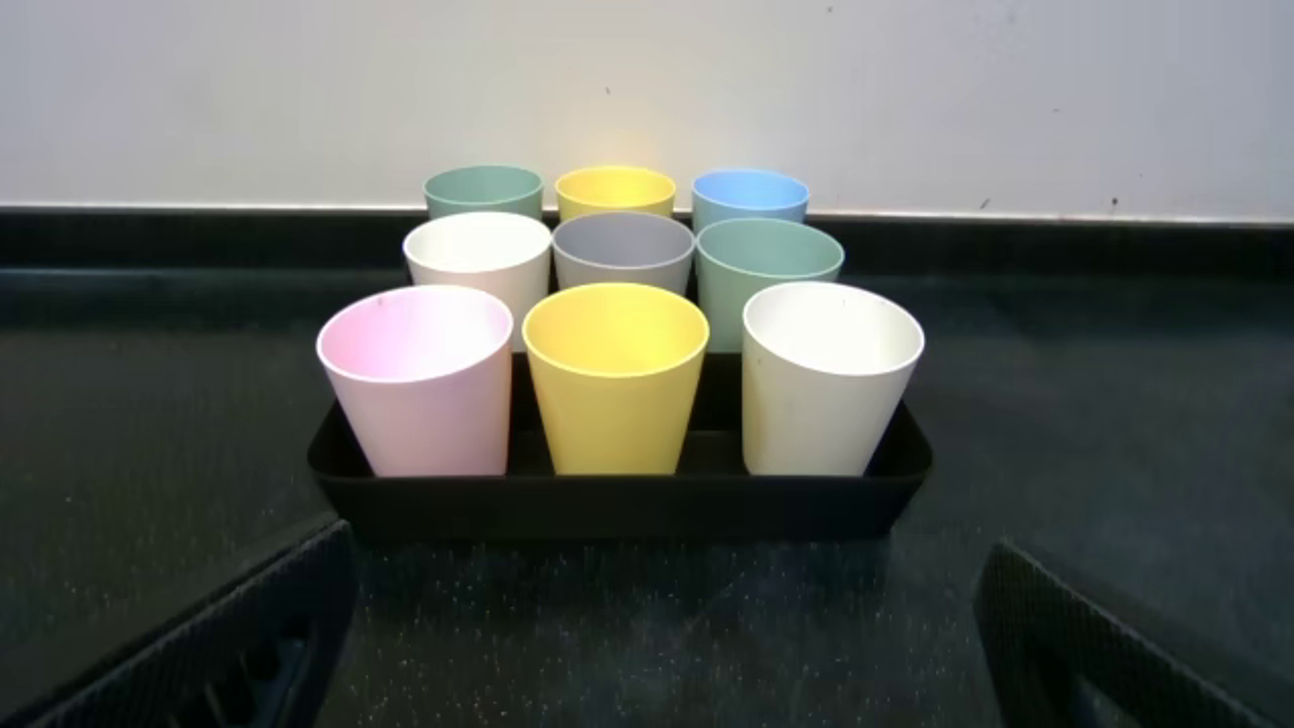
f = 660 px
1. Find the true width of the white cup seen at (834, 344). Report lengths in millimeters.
63
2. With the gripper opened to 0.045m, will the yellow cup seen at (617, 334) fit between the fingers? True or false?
false
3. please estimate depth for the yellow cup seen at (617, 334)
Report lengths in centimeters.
29.4
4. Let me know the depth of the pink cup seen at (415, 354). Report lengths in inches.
11.1
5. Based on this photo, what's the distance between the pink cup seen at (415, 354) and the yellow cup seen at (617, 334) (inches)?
3.5
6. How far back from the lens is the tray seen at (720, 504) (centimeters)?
26.5
